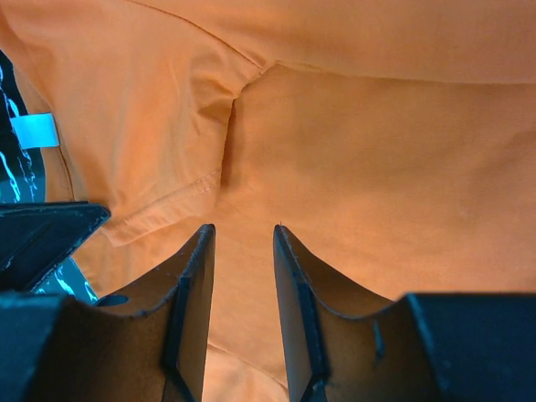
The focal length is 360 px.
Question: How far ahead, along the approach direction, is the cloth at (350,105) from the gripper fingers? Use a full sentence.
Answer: Along the tool axis, the cloth at (350,105) sits beyond the tool tip by 5 centimetres.

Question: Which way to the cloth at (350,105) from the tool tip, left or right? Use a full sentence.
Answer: To bring the tool in line with the cloth at (350,105), nudge it right.

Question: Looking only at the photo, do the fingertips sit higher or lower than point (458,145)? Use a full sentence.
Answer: The fingertips are lower in the photo.

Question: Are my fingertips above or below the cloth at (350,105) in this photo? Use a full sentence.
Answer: The fingertips appear below the cloth at (350,105) in the photo.

